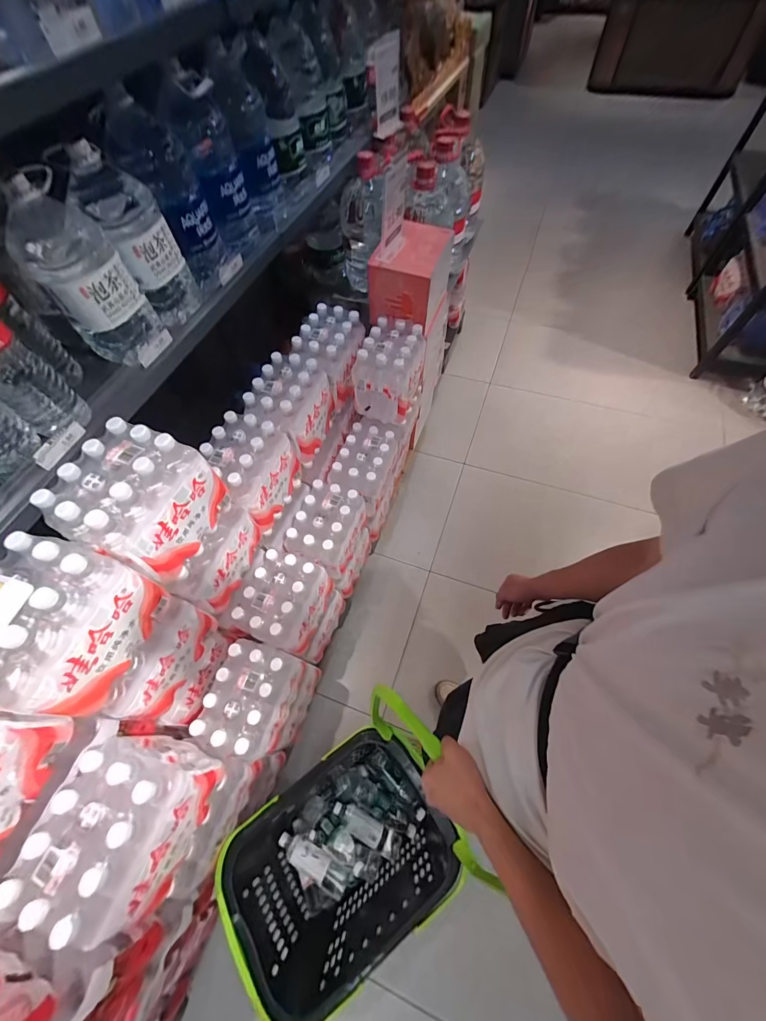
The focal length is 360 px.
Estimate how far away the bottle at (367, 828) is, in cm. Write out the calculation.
Edge pixels: (342, 813), (399, 850)
Real size: about 20.6 cm
Size in the image = sqrt((399 - 342)^2 + (850 - 813)^2) = 68 px
Distance from the camera = focal length * real size / size in the image = 360 * 20.6 / 68 = 109.1 cm
